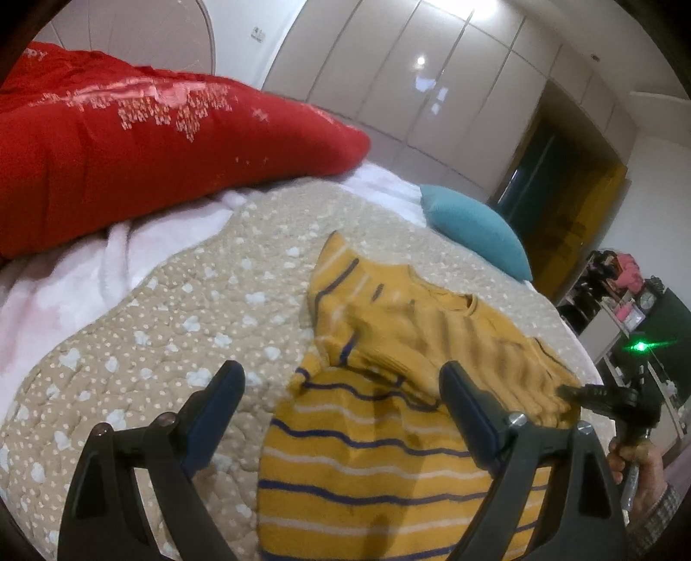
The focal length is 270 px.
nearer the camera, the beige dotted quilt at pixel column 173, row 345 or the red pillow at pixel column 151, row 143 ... The beige dotted quilt
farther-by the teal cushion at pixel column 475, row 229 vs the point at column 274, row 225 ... 38.2 cm
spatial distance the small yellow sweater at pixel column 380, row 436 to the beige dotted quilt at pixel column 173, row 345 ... 14.7 cm
